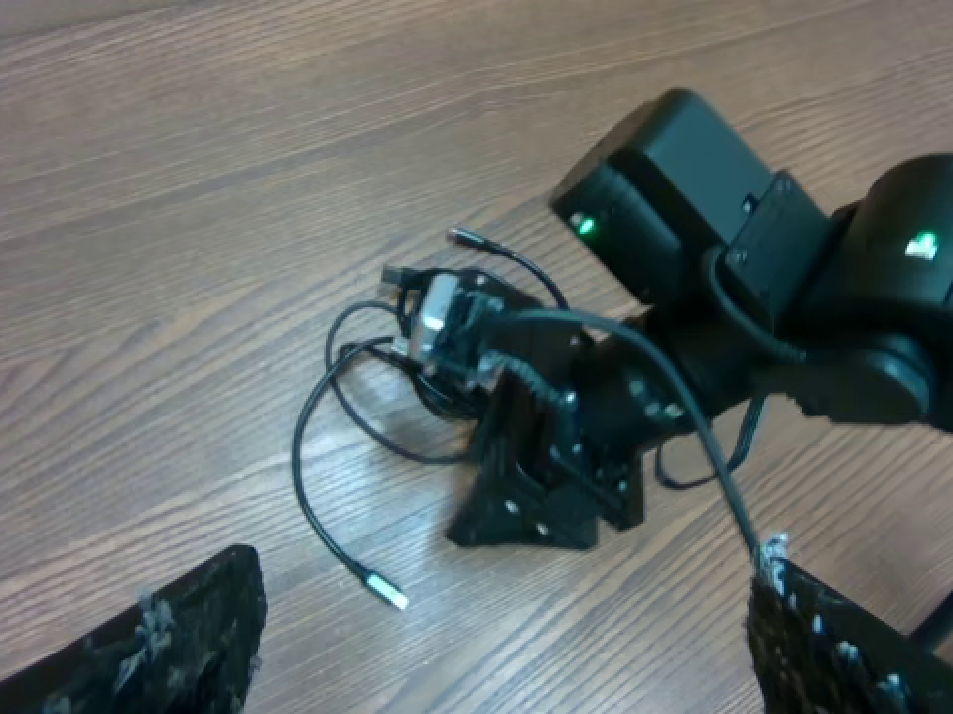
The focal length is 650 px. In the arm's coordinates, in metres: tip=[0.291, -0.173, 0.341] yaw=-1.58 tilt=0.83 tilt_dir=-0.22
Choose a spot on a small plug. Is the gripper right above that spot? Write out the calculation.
Small plug: at (378, 584)
Spot straight below the gripper: (392, 589)
Error right in the image ≈ -0.009 m
Error up in the image ≈ 0.003 m
Image right, in the arm's axes = (cos(yaw), sin(yaw)) = (cos(-1.58), sin(-1.58)) = (-0.009, -1.000)
Image up, in the arm's axes = (-sin(yaw), cos(yaw)) = (1.000, -0.009)
Move = error right × image right + error up × image up = -0.009 × (-0.009, -1.000) + 0.003 × (1.000, -0.009) = (0.003, 0.009) m
Target = tip + move = (0.291, -0.173) + (0.003, 0.009) = (0.294, -0.164) m
Length of the move = √(0.003² + 0.009²) = 0.009 m
Lined up (within 0.02 m)? 0.009 < 0.02, so yes
